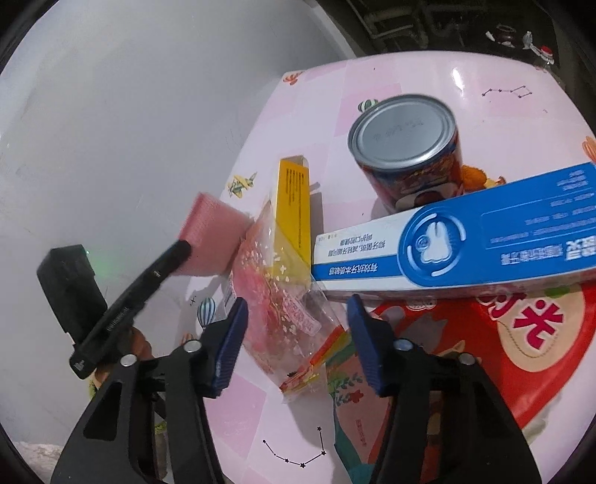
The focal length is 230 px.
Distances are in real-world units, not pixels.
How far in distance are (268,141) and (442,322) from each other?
0.362 meters

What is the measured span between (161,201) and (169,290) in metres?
0.149

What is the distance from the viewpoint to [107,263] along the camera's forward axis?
26.2 centimetres

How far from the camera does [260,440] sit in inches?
6.51

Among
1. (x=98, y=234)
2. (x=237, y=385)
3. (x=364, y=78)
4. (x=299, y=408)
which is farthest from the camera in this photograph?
(x=364, y=78)

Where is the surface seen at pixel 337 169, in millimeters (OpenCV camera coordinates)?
(46, -85, 243)

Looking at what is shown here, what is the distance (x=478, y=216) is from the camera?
0.261 ft

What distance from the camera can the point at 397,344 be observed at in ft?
0.241

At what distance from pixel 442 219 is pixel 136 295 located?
0.697 ft

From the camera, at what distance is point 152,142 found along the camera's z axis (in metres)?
0.298

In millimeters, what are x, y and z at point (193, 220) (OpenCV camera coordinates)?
(-93, -23, 195)

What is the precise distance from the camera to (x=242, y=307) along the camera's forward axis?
10.5cm

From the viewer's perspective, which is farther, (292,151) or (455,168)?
(292,151)

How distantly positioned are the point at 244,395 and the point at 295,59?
829 mm

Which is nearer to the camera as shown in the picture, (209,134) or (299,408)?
(299,408)

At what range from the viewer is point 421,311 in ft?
0.391

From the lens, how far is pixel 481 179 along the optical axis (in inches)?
5.00
